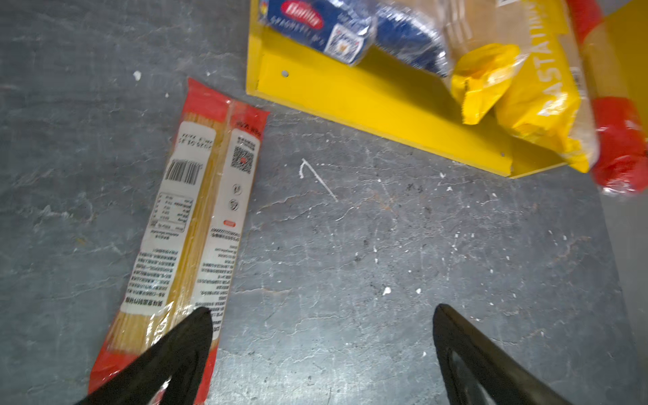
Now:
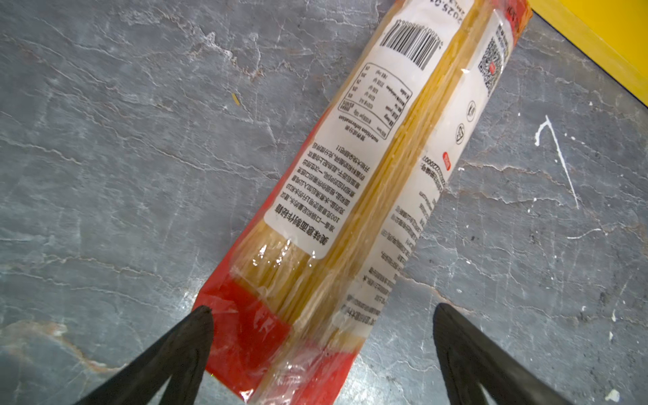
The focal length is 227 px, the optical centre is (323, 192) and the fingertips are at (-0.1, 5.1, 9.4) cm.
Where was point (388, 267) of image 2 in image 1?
[210, 296]
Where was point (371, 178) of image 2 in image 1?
[181, 256]
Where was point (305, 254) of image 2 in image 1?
[152, 317]
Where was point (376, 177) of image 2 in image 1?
[185, 254]
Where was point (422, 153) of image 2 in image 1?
[209, 227]
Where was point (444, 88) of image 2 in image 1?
[212, 187]
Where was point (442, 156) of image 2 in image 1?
[223, 223]
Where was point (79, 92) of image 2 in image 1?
out of view
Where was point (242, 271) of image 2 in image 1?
[116, 345]
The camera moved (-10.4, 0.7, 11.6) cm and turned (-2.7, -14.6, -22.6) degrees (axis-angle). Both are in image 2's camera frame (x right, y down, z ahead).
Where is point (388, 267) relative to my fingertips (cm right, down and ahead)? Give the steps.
Match in image 1: (210, 296)
Lens distortion: small
With the camera's turn undone = (210, 296) rotated by (2.7, 14.6, 22.6) degrees = (250, 239)
Shift in x = 250 − 388 = -138 px
Pixels from centre = 250 − 323 = -73 px
Depth = (focal length × move right − pixels from centre × move ahead) / shift = (227 × (-10.4) − (-73) × 11.6) / (-138) = (-2360.8 − (-846.8)) / (-138) = -1514 / (-138) = 11.0 cm
Right of the camera ≈ 3.1 cm
Down from the camera ≈ 3.4 cm
Offset = (right, down, depth) − fingertips = (3.1, 3.4, 11.0) − (-0.1, 5.1, 9.4) = (3.2, -1.7, 1.6) cm
Would the fingertips close on that exact spot? no
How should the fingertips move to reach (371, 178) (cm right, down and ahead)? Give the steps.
Match in image 1: (181, 256)
Lens distortion: small
With the camera's turn undone = (181, 256) rotated by (2.7, 14.6, 22.6) degrees = (242, 197)
Shift in x = 242 − 371 = -129 px
Pixels from centre = 242 − 323 = -81 px
Depth = (focal length × move right − pixels from centre × move ahead) / shift = (227 × (-10.4) − (-81) × 11.6) / (-129) = (-2360.8 − (-939.6)) / (-129) = -1421.2 / (-129) = 11.0 cm
Right of the camera = (x − centre x) × depth / focal length = (371 − 323) × 11.0 / 227 = 2.3 cm
Down from the camera = (y − centre y) × depth / focal length = (178 − 192) × 11.0 / 227 = -0.7 cm
Offset = (right, down, depth) − fingertips = (2.3, -0.7, 11.0) − (-0.1, 5.1, 9.4) = (2.4, -5.8, 1.6) cm
Would the fingertips close on that exact spot? no
